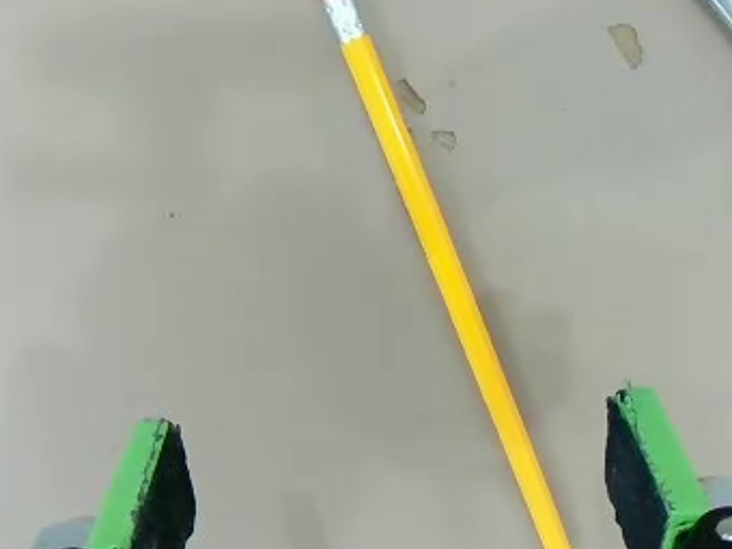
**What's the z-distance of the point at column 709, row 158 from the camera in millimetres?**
199 mm

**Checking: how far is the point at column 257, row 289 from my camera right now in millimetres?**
210 mm

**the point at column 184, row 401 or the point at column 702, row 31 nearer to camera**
the point at column 702, row 31

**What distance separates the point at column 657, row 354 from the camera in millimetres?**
216 mm

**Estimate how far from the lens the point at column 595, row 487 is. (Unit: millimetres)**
228 mm

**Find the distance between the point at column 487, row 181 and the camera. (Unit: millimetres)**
201 mm

